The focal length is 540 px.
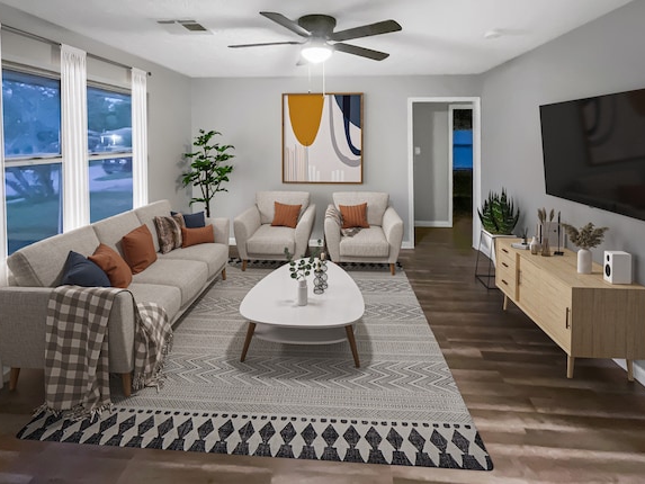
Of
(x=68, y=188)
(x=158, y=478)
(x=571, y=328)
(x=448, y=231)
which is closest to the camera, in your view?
(x=158, y=478)

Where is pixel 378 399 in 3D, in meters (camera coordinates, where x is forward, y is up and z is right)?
(3.22, -0.93, 0.33)

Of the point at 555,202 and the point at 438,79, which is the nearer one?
the point at 555,202

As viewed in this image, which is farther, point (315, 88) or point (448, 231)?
point (448, 231)

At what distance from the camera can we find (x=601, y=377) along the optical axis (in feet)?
11.5

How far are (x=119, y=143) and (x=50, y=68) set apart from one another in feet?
5.26

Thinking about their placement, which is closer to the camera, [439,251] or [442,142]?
[439,251]

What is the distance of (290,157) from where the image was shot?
7.66 meters

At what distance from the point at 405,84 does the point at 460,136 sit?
2.60 meters

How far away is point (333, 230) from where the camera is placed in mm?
6273

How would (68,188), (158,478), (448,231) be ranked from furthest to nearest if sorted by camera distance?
(448,231)
(68,188)
(158,478)

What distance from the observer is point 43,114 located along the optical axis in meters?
4.42

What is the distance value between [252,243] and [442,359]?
121 inches

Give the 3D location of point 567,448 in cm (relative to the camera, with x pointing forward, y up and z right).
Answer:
(267, -102, 121)

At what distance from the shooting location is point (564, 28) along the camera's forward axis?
14.4ft

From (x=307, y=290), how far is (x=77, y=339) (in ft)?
5.49

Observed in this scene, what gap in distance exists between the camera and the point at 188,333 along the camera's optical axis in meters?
4.29

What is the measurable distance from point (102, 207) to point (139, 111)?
1.13 meters

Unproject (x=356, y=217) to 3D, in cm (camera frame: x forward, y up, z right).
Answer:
(690, 31, 43)

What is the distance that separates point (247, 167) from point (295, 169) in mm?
701

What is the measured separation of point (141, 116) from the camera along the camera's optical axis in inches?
231

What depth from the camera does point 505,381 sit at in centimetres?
344

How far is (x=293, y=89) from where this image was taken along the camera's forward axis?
24.7ft
